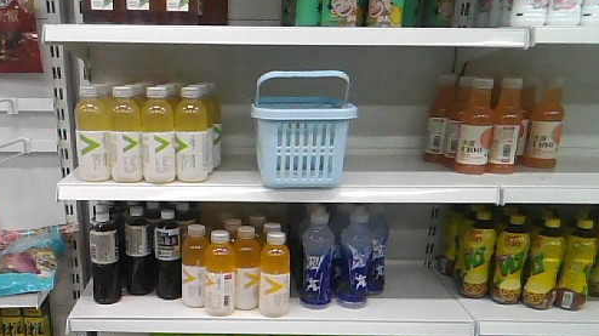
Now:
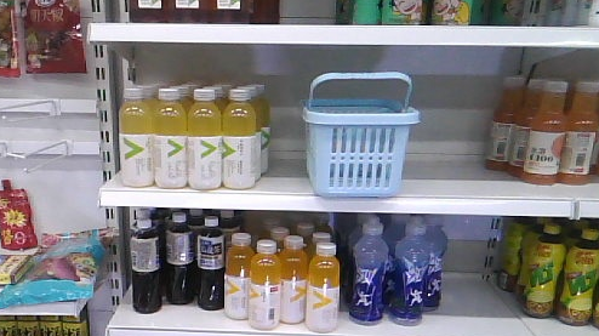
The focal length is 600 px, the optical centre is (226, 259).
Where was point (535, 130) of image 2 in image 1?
[465, 124]
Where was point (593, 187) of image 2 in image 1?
[519, 175]
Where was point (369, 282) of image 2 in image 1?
[317, 268]
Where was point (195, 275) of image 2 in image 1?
[153, 267]
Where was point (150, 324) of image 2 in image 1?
[111, 314]
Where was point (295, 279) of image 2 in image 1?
[248, 267]
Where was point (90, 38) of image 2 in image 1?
[45, 38]
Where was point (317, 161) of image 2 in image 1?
[264, 155]
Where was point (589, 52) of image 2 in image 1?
[512, 51]
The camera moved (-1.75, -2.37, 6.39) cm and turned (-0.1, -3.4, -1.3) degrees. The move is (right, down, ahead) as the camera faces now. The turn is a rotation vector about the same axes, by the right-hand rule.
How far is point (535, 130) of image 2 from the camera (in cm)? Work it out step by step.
Match in image 1: (465, 124)
Lens distortion: small
With the camera's turn undone = (465, 124) rotated by (0.1, 3.4, 1.3) degrees = (511, 125)
Shift in x = 511 − 535 = -24 px
Pixels from centre = 511 − 226 = 285 px
Depth = (focal length × move right − pixels from centre × move ahead) ÷ shift = (600 × (-1.75) − 285 × 6.39) ÷ (-24) = (-1050 − 1821.15) ÷ (-24) = -2871.15 ÷ (-24) = 119.6 cm
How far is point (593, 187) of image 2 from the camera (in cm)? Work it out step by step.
Match in image 1: (519, 175)
Lens distortion: small
With the camera's turn undone = (519, 175) rotated by (0.1, 3.4, 1.3) degrees = (566, 179)
Shift in x = 566 − 593 = -27 px
Pixels from centre = 566 − 226 = 340 px
Depth = (focal length × move right − pixels from centre × move ahead) ÷ shift = (600 × (-1.75) − 340 × 6.39) ÷ (-27) = (-1050 − 2172.6) ÷ (-27) = -3222.6 ÷ (-27) = 119.4 cm
